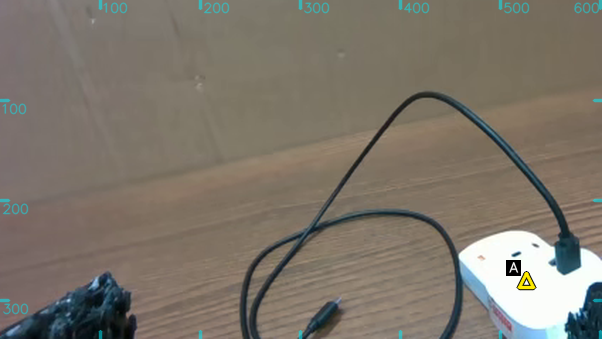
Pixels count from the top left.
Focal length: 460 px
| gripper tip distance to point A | 0.21 m. |
